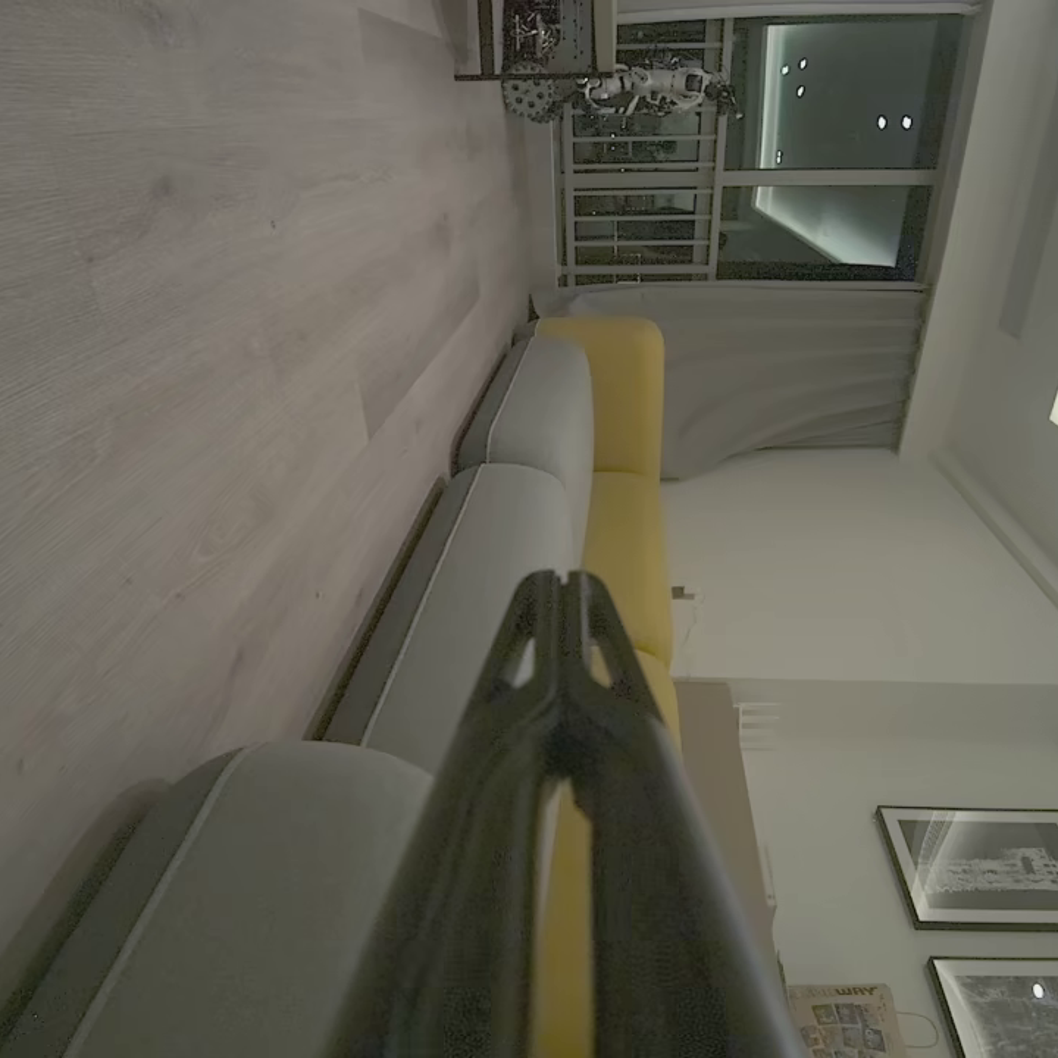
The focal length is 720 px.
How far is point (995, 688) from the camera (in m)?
2.54
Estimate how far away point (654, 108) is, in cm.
303.8
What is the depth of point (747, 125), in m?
3.67
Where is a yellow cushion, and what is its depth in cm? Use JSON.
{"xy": [620, 340], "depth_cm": 298.6}
